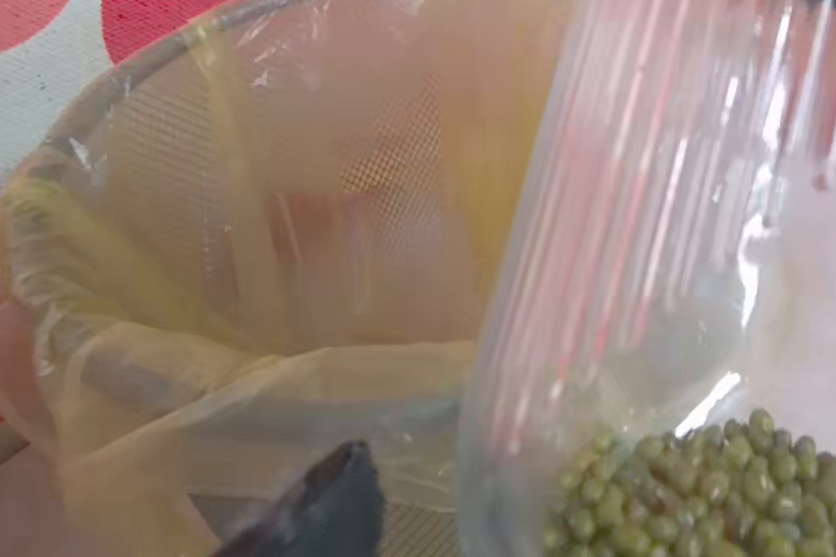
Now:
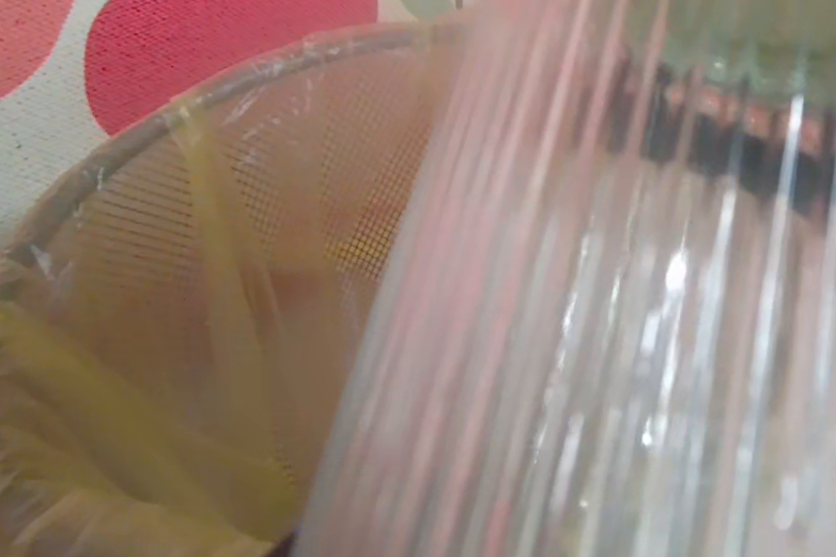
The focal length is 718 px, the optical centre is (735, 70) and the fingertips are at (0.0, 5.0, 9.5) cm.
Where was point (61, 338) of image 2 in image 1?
[100, 218]
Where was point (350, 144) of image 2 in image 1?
[355, 73]
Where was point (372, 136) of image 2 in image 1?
[376, 66]
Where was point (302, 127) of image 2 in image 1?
[309, 54]
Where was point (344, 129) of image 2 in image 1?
[350, 58]
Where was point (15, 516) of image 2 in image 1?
[72, 337]
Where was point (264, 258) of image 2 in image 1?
[278, 176]
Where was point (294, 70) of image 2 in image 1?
out of view
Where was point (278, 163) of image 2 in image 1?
[288, 87]
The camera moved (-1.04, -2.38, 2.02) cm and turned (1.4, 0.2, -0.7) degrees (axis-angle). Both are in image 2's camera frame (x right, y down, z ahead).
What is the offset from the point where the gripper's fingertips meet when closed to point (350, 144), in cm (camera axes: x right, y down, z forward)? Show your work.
In image 1: (355, 73)
Lens distortion: small
With the camera's turn undone = (355, 73) rotated by (-1.4, -0.2, 0.7) degrees = (352, 86)
Disparity in y = 86 − 144 = -58 px
Pixels from centre = 86 − 70 = 16 px
Depth = (focal length × move down − pixels from centre × move ahead) ÷ disparity = (718 × (-2.38) − 16 × 2.02) ÷ (-58) = (-1708.84 − 32.32) ÷ (-58) = -1741.16 ÷ (-58) = 30.0 cm
Right of the camera ≈ -16.1 cm
Down from the camera ≈ 2.9 cm
Offset = (right, down, depth) − fingertips = (-16.1, 2.9, 30.0) − (0.0, 5.0, 9.5) = (-16.1, -2.1, 20.5) cm
Between the fingers? no
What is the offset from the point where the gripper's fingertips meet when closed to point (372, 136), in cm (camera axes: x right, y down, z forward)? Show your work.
In image 1: (376, 66)
Lens distortion: small
With the camera's turn undone = (376, 66) rotated by (-1.4, -0.2, 0.7) degrees = (373, 79)
Disparity in y = 79 − 136 = -57 px
Pixels from centre = 79 − 70 = 9 px
Depth = (focal length × move down − pixels from centre × move ahead) ÷ disparity = (718 × (-2.38) − 9 × 2.02) ÷ (-57) = (-1708.84 − 18.18) ÷ (-57) = -1727.02 ÷ (-57) = 30.3 cm
Right of the camera ≈ -15.3 cm
Down from the camera ≈ 2.6 cm
Offset = (right, down, depth) − fingertips = (-15.3, 2.6, 30.3) − (0.0, 5.0, 9.5) = (-15.3, -2.4, 20.8) cm
Between the fingers? no
